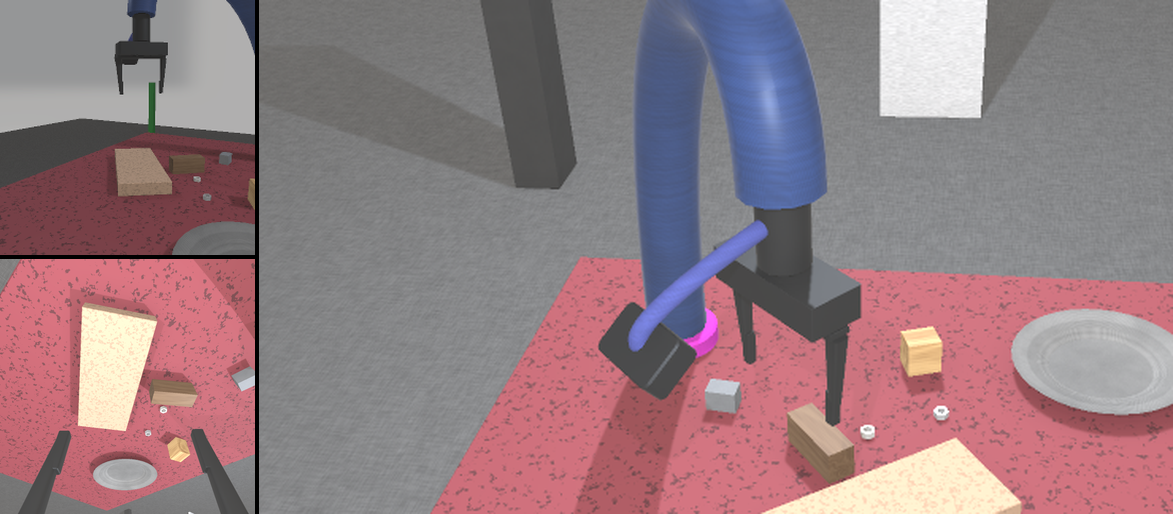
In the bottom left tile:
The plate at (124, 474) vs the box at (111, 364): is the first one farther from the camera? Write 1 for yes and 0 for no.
1
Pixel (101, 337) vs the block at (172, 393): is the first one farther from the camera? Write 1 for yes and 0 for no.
0
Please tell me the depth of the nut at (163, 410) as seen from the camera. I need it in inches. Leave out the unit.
14.5
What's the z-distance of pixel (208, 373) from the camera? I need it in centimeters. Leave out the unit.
31.6
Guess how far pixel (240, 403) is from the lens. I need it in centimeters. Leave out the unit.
36.1
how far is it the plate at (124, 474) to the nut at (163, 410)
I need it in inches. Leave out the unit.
10.7
